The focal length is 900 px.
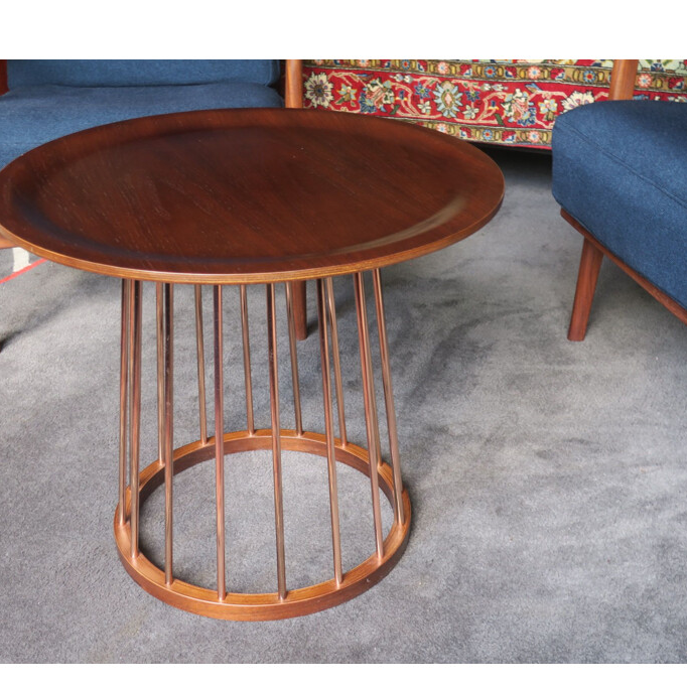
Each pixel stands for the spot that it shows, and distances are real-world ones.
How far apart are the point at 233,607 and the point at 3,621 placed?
31 cm

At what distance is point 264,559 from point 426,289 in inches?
39.0

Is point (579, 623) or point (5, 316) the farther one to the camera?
point (5, 316)

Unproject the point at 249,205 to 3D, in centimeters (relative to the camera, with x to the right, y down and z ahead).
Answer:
(-12, -17, 113)

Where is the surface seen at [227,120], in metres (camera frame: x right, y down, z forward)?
(-0.19, -0.36, 1.46)

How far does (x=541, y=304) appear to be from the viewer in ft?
6.76

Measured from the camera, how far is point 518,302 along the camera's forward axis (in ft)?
6.79

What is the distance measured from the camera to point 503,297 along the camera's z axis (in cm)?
210

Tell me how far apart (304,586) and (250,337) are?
0.79 metres

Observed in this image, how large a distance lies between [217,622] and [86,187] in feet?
1.98

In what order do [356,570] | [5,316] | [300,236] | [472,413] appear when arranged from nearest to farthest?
[300,236]
[356,570]
[472,413]
[5,316]

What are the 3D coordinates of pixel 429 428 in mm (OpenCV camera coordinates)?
(156, 154, 1615)

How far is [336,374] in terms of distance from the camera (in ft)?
4.43

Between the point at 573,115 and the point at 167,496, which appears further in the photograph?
the point at 573,115

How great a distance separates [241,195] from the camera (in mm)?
1160

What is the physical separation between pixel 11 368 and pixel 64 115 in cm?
52

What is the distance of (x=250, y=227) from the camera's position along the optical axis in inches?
41.9

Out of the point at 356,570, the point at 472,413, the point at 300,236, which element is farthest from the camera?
the point at 472,413

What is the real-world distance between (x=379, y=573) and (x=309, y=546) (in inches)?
5.1

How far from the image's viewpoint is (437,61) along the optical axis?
256 centimetres

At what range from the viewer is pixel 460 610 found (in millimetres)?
1212

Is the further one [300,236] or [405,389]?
[405,389]

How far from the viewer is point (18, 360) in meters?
1.85
